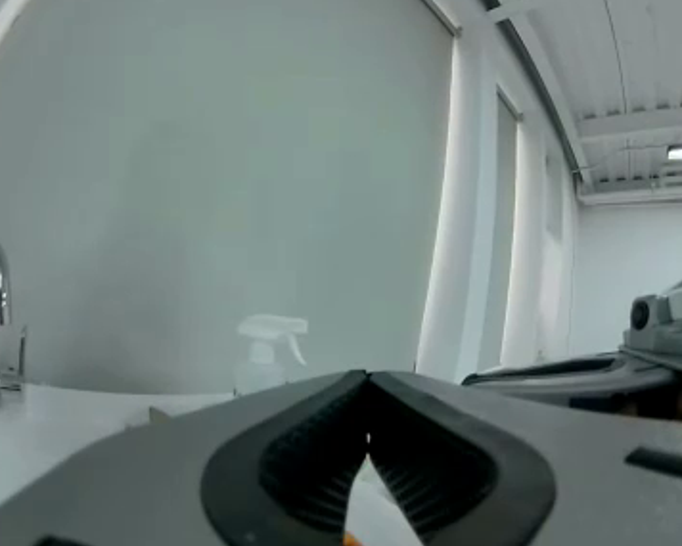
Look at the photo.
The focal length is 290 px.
From the camera, how far is the spot at 556,136? A rough figure will do.
Depth: 2075mm.

depth from camera for the spot at 324,12
A rough figure will do.
742mm.

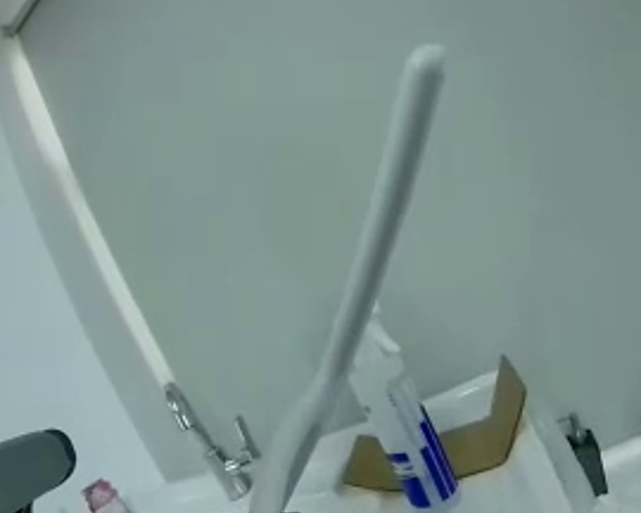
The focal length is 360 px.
From the camera, how far is the spot at 138,112? A rough figure will do.
Depth: 885mm.

depth from camera for the spot at 295,191
A rough figure will do.
784mm.

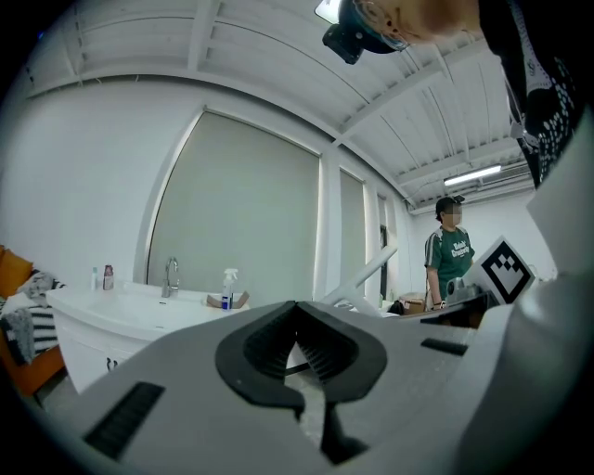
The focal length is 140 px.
From the camera, how far is the spot at 318,208? A rough figure will do.
Depth: 1664mm.

depth from camera for the spot at 302,180
A rough figure will do.
1584mm.

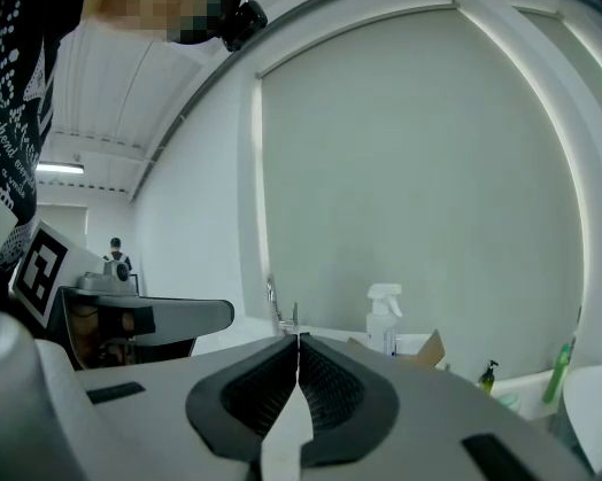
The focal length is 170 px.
From the camera, how far is the spot at 160,282? A rough figure will do.
Depth: 1582mm.

depth from camera for the spot at 425,292
A rough figure will do.
566mm.

